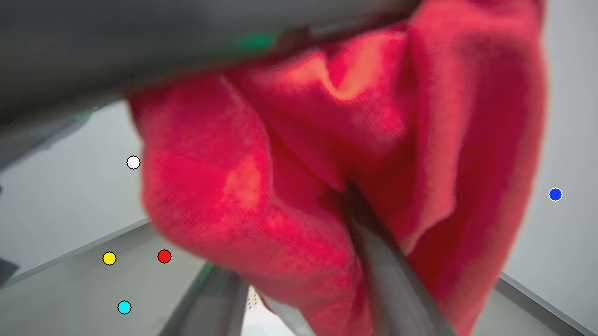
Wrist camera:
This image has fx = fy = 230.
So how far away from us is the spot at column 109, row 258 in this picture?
Around 539 mm
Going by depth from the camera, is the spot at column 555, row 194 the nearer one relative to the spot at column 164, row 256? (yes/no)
Yes
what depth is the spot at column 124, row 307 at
Around 462 mm
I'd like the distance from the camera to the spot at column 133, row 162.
Around 477 mm
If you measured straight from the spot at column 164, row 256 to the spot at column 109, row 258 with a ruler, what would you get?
Around 127 mm
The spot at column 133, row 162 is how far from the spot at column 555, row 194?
Around 844 mm
